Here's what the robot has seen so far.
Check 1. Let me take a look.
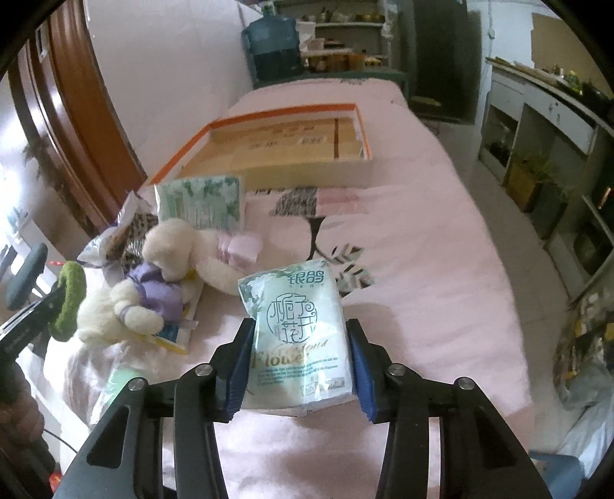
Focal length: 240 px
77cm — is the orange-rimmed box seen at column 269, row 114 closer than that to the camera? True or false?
true
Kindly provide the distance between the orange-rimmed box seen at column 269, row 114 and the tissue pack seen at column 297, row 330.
approx. 42.5cm
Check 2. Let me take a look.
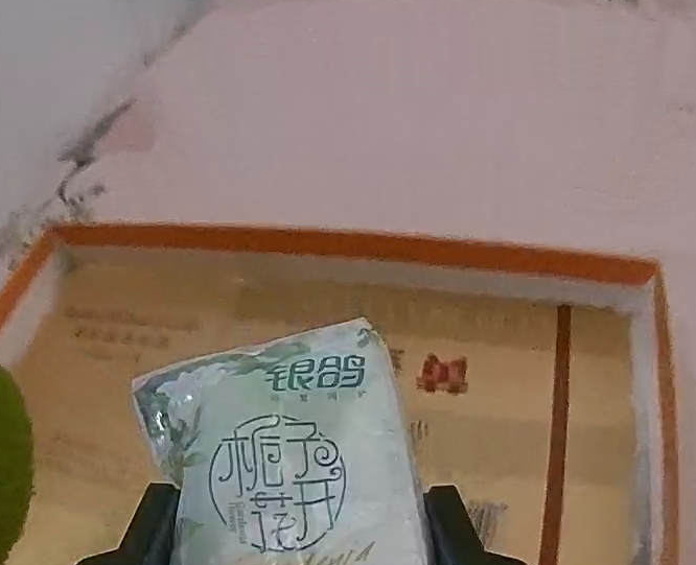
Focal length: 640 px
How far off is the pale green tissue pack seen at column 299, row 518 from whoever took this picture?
approx. 10.3cm
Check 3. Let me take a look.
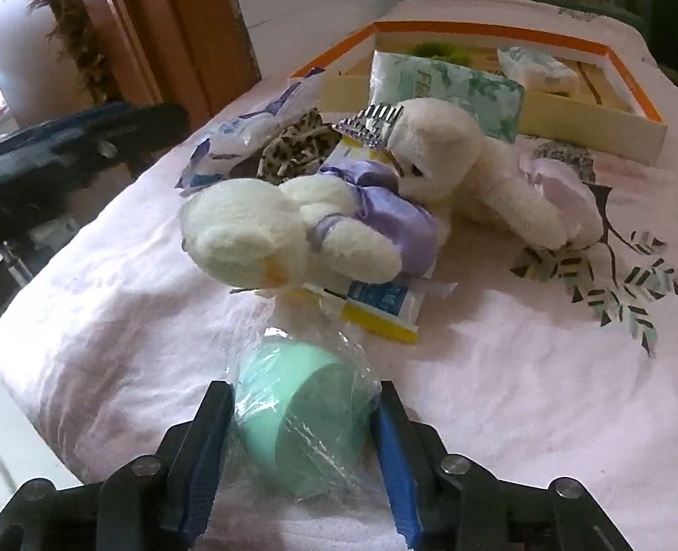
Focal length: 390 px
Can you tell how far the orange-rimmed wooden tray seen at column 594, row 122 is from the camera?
approx. 21.1cm
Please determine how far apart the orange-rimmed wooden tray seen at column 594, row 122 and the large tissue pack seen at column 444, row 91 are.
approx. 13.2cm
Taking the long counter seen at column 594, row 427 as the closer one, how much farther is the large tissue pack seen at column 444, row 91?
approx. 6.5cm
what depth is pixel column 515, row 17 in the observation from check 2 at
approx. 49.4cm
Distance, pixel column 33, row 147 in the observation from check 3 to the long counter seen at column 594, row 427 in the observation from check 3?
approx. 20.8cm
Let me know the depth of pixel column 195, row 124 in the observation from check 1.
approx. 53.0cm
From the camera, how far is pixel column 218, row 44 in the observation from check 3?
approx. 34.4cm
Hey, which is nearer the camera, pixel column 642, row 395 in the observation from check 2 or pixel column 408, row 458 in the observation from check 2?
pixel column 408, row 458 in the observation from check 2
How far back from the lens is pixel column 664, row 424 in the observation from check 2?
approx. 20.2cm
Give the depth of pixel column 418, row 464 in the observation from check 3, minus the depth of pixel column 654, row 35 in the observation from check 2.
-38.3cm
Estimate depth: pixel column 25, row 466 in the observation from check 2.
approx. 14.2cm
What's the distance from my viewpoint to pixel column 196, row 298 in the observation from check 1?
approx. 17.3cm
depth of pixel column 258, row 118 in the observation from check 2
approx. 43.4cm
